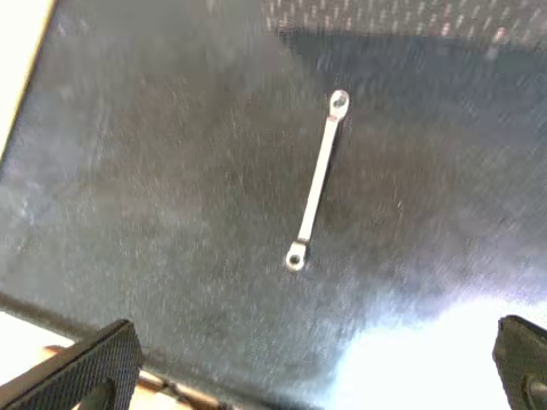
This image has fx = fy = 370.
Prompt: What forward advance puts the fingertips level with the wrench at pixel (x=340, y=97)? No need to be exact.
Response: 0.36 meters

Prompt: Align with the wrench: left or right?
Response: Right

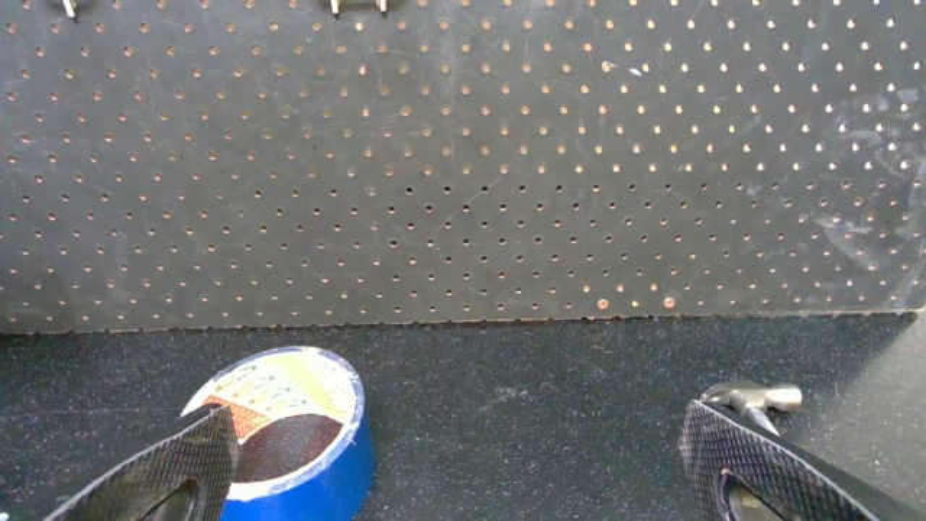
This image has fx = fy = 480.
Prompt: What forward advance puts the fingertips level with the pegboard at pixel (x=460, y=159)? No need to be exact.
Response: 0.24 meters

Prompt: Align with the blue tape roll: left or right?
Response: Left

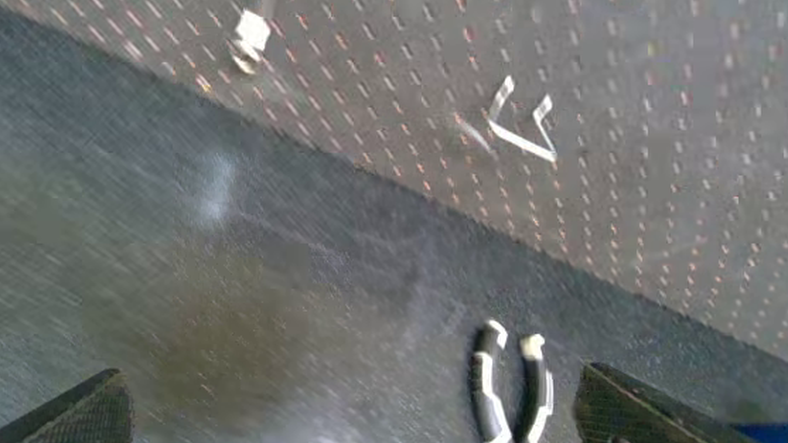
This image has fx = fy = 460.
Prompt: What forward advance puts the fingertips level with the pegboard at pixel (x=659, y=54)? No need to be exact.
Response: 0.21 meters

Prompt: Align with the pegboard: left or right?
Response: Right

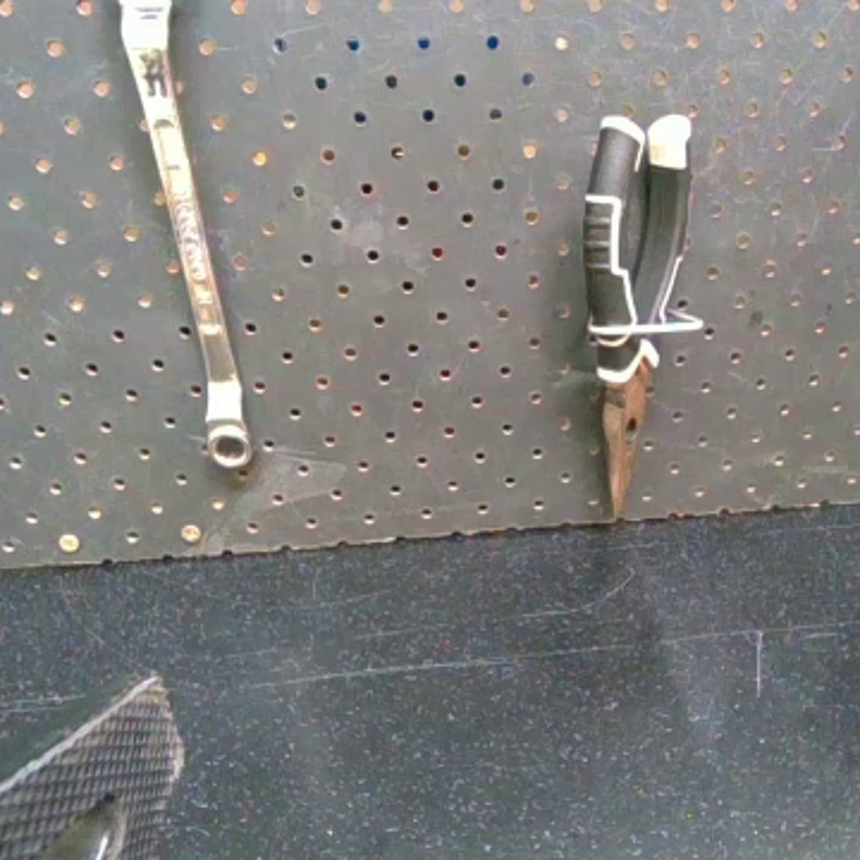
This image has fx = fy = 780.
Prompt: What forward advance puts the fingertips level with the silver ratchet wrench? No need to be exact.
Response: 0.21 meters

Prompt: Align with the silver ratchet wrench: left or right?
Response: Left

